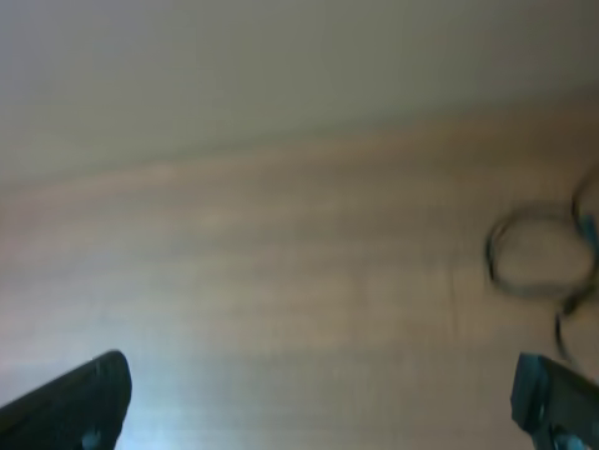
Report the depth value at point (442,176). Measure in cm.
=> Approximately 56.3 centimeters
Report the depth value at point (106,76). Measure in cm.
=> Approximately 65.9 centimeters
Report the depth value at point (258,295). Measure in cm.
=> Approximately 50.8 centimeters
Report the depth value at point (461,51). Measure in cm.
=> Approximately 58.7 centimeters
